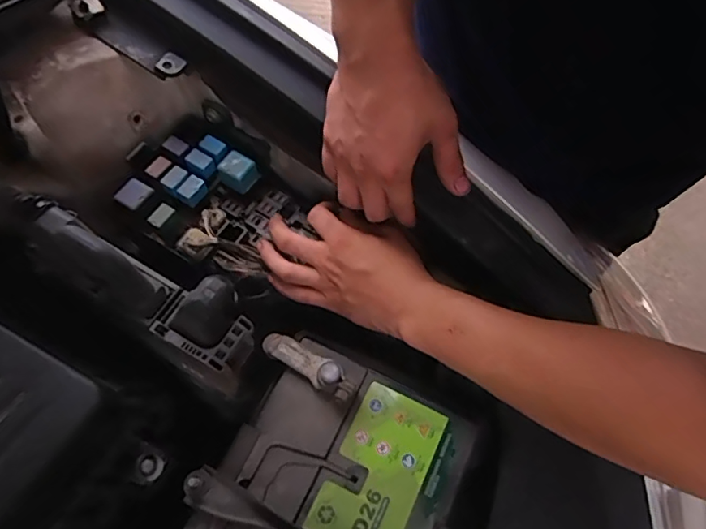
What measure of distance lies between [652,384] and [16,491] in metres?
0.355

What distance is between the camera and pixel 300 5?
1.794m

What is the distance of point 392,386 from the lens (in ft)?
1.422

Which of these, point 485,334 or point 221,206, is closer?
point 485,334

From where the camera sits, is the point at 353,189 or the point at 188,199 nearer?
the point at 353,189

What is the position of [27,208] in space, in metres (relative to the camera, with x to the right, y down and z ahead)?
(-0.221, -0.038, 0.360)

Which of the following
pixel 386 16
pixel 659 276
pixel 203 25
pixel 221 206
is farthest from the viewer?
pixel 659 276

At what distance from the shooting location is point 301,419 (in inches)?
16.47

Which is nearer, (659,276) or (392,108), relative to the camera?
(392,108)

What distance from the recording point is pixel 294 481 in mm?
399

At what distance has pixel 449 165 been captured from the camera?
1.317 ft

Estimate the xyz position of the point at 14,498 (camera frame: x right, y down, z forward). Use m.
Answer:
(-0.196, 0.135, 0.306)

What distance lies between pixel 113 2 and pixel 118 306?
0.277 meters

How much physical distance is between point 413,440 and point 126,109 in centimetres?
38.6

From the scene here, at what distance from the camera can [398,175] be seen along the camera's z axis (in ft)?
1.282

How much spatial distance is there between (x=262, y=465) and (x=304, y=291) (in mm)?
144

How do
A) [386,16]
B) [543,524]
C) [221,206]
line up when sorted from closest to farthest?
1. [386,16]
2. [543,524]
3. [221,206]

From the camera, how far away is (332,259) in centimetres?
44.5

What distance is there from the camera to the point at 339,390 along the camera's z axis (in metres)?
0.413

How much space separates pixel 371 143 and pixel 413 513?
278mm

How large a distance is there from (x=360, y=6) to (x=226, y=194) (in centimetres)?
23.9

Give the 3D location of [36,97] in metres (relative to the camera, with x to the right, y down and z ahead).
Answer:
(-0.252, -0.133, 0.421)

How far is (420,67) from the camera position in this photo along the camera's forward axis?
0.357 m
